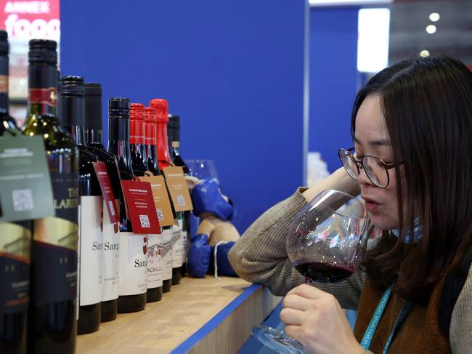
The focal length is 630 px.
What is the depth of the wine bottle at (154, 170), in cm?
124.9
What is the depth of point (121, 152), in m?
1.132
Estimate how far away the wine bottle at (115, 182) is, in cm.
103.8
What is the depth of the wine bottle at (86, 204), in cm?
93.5
